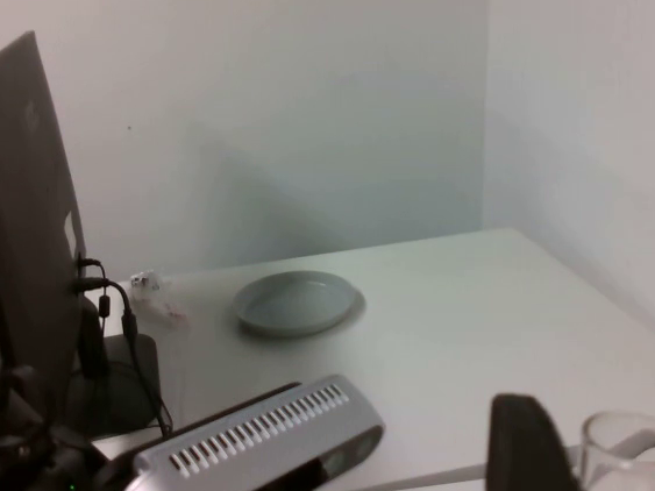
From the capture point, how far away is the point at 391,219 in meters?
1.288

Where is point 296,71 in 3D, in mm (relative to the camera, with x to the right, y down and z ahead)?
(-51, -283, 1145)

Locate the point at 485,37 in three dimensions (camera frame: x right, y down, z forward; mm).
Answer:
(261, -344, 1165)

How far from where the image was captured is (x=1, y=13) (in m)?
1.056

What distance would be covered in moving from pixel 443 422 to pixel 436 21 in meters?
0.674

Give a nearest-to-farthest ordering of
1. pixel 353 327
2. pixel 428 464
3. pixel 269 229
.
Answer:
pixel 428 464
pixel 353 327
pixel 269 229

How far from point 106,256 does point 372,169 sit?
0.495 metres

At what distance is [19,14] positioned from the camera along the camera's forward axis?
3.475 feet

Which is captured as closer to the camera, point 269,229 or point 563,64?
point 563,64

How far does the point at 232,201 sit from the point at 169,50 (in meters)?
0.272

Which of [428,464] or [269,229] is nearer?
[428,464]

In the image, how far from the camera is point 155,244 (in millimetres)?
1251

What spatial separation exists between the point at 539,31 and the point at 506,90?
0.422ft

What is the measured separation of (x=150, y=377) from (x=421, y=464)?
0.371 m

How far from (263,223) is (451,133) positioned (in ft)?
1.213

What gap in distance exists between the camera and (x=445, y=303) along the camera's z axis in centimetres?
100.4

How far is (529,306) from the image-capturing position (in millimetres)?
975

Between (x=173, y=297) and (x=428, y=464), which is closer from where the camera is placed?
(x=428, y=464)

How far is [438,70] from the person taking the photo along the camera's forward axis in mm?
1178

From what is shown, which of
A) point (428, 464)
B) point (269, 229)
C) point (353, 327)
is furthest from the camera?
point (269, 229)

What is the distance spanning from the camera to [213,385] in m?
0.871

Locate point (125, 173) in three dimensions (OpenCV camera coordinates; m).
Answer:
(-0.340, -0.120, 1.188)

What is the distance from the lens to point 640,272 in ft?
2.908
